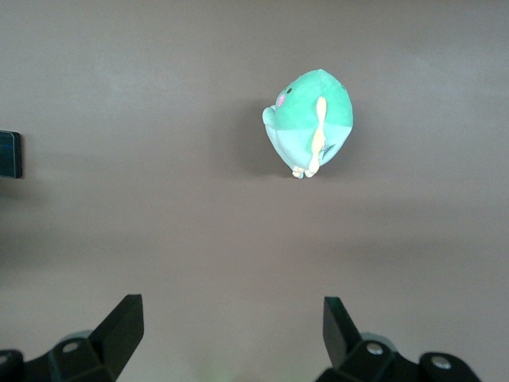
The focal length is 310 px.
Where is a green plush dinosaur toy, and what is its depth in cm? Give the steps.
Position in the image: (308, 122)
Opposite edges: (282, 91), (337, 151)
Size in the image = sqrt((337 - 282)^2 + (151 - 91)^2) = 81 px
Real size: about 10.9 cm
Distance from the camera = focal length * real size / size in the image = 310 * 10.9 / 81 = 41.7 cm
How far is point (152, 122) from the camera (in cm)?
55.4
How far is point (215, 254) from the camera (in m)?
0.596
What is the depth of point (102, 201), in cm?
58.3
